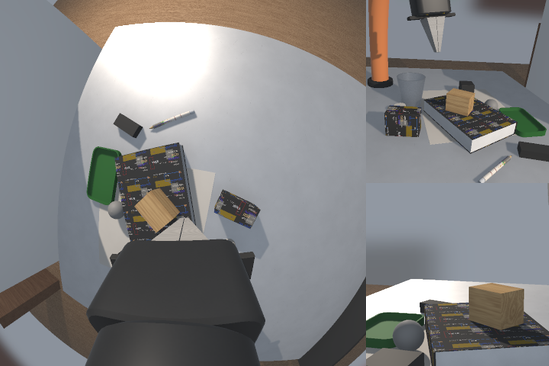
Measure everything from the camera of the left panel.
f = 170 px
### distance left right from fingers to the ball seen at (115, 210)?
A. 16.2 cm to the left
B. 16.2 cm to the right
A. 16.2 cm to the left

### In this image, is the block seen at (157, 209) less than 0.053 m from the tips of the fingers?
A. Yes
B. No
B. No

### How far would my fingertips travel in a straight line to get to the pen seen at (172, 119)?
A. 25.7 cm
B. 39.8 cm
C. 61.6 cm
A. 25.7 cm

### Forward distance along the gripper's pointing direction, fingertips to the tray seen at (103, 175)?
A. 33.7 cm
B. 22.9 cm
B. 22.9 cm

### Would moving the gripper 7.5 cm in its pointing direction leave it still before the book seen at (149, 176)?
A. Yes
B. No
A. Yes

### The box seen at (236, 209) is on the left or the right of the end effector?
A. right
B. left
A. right

